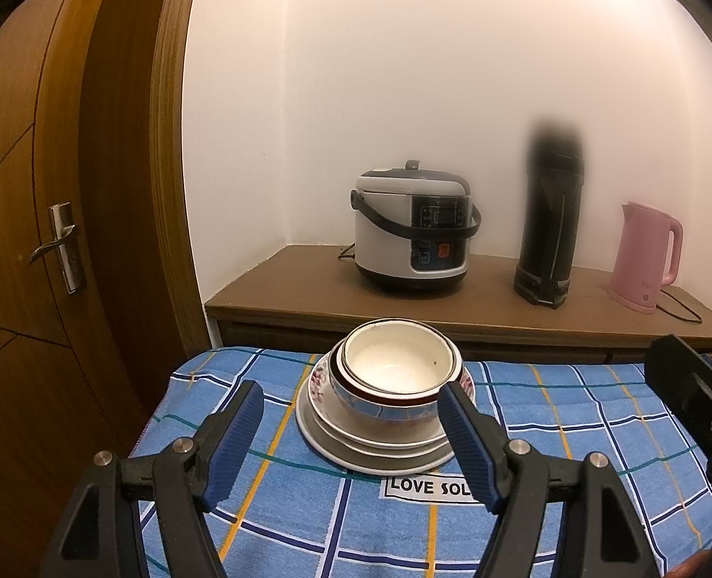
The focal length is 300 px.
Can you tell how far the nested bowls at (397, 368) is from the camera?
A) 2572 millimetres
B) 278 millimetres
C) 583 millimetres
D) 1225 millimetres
B
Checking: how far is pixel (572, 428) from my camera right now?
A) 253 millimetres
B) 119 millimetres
A
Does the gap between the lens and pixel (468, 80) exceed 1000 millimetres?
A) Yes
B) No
B
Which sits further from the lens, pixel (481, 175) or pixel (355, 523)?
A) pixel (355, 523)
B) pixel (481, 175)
B
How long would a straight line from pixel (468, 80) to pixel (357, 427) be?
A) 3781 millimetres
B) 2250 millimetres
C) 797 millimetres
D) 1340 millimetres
C
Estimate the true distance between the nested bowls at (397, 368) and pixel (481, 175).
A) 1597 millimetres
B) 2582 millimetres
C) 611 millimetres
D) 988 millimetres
C
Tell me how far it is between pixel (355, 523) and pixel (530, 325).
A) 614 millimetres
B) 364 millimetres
B
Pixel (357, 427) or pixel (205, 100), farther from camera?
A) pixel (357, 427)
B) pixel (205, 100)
B
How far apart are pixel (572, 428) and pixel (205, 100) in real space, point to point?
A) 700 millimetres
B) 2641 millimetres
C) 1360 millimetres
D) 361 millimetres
A
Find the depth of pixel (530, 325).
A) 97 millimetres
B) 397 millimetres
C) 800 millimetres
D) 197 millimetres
B
